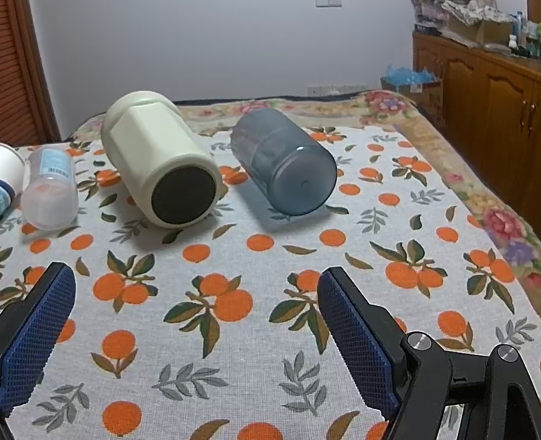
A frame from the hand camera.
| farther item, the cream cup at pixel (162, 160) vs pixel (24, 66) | pixel (24, 66) |
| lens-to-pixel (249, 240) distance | 26.5 cm |
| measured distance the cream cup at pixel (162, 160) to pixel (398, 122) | 108.2 cm |
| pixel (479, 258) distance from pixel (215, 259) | 20.5 cm |
